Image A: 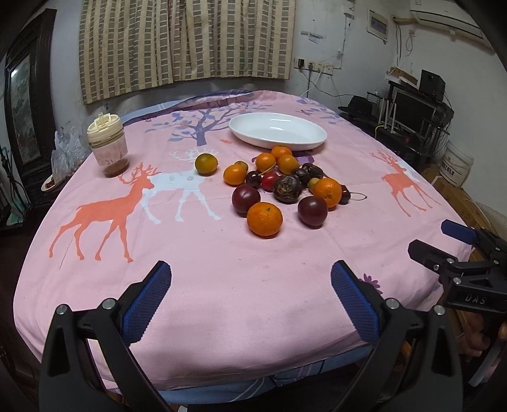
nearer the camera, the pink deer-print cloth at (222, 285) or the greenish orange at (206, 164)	the pink deer-print cloth
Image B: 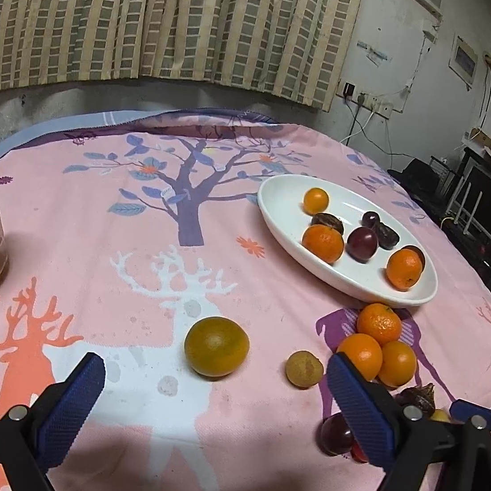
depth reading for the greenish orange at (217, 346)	155 millimetres
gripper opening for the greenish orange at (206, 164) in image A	43 millimetres
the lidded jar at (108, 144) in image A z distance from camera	290 millimetres
